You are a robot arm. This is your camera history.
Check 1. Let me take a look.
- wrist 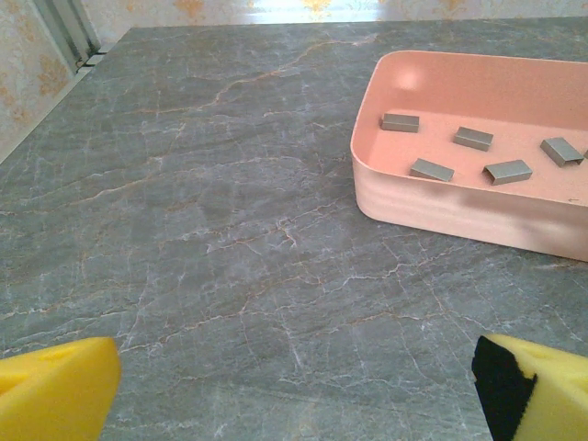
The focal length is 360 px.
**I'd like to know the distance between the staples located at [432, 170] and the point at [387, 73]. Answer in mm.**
roughly 80 millimeters

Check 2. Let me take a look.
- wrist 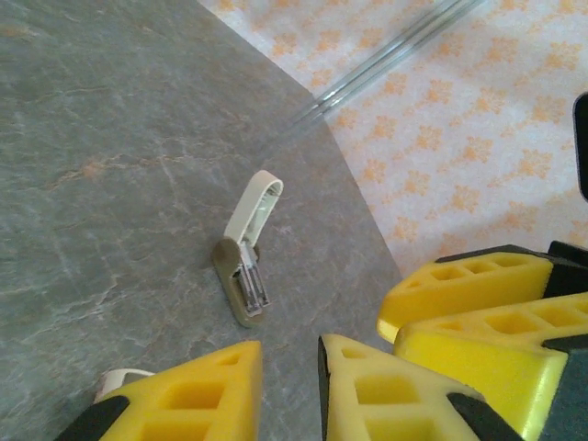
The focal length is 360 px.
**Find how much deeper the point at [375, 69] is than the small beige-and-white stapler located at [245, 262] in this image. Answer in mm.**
roughly 497 millimeters

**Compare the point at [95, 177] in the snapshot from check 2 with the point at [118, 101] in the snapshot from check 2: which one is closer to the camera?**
the point at [95, 177] in the snapshot from check 2

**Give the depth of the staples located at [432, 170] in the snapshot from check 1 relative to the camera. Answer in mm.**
roughly 226 millimeters

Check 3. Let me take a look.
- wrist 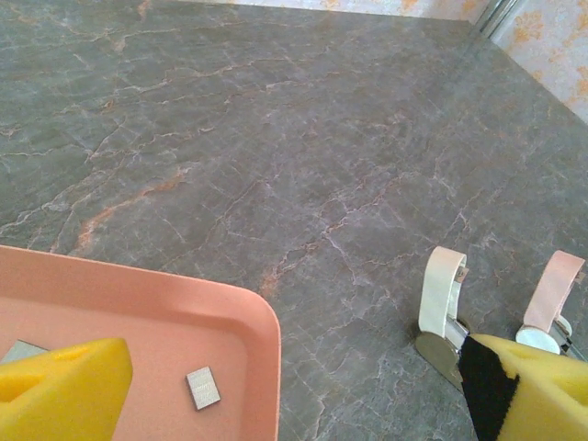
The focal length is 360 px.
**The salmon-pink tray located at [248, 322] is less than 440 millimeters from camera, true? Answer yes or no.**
yes

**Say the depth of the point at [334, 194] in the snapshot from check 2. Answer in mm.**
roughly 584 millimeters

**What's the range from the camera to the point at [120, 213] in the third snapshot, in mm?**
roughly 228 millimeters

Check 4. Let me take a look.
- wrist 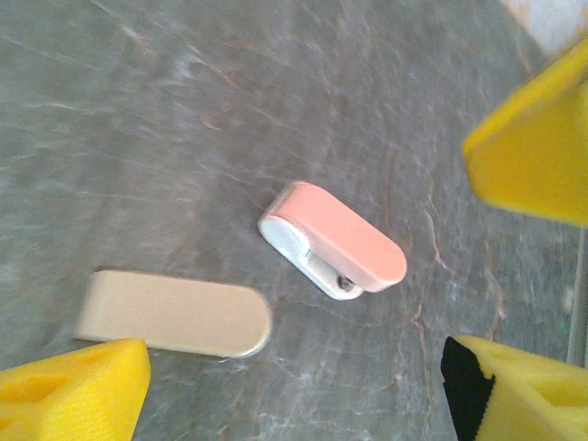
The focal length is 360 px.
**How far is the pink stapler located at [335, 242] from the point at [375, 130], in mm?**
roughly 116 millimeters

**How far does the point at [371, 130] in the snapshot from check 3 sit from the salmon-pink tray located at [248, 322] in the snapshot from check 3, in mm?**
roughly 241 millimeters

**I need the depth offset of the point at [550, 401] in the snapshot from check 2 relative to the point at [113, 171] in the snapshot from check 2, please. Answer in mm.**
roughly -153 millimeters

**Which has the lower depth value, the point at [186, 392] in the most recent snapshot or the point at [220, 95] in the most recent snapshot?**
the point at [186, 392] in the most recent snapshot

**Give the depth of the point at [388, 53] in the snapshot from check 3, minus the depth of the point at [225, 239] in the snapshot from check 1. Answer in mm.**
257 millimeters

